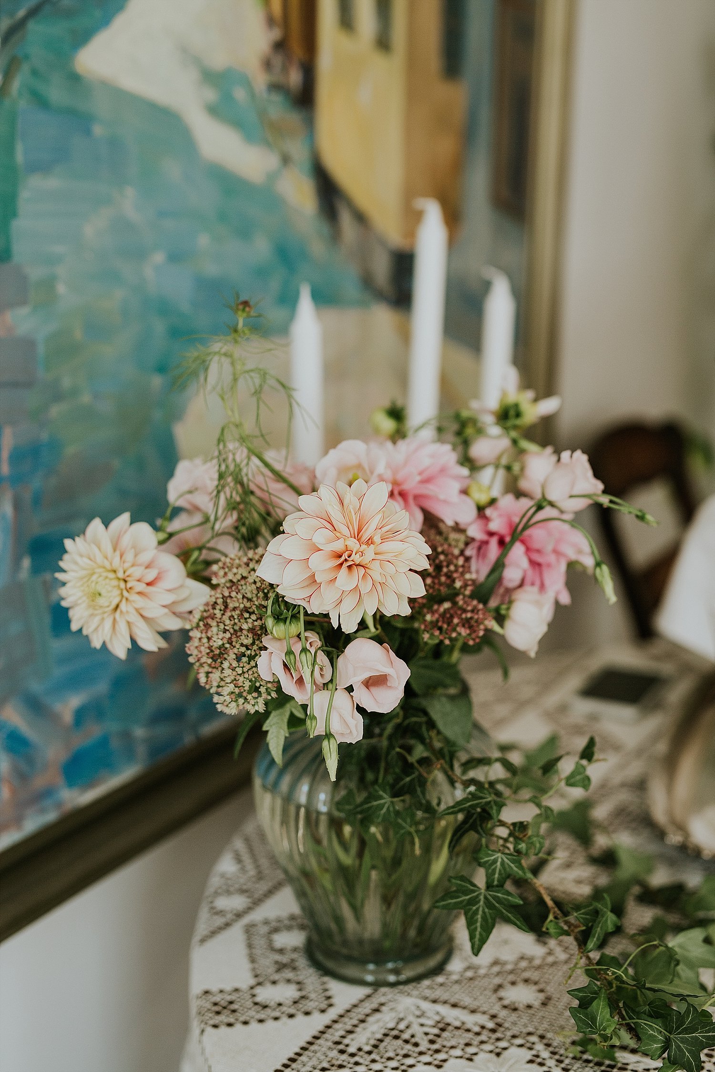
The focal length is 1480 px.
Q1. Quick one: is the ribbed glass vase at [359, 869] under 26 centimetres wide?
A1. yes

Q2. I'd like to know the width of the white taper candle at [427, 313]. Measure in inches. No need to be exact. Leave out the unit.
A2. 1

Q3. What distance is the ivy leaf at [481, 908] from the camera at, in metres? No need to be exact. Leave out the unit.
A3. 0.92

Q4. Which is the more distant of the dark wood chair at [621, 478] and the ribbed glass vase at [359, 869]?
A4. dark wood chair

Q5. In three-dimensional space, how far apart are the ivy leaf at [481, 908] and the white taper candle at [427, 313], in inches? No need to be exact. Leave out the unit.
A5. 18

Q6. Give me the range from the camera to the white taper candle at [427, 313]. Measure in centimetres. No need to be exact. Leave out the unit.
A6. 116

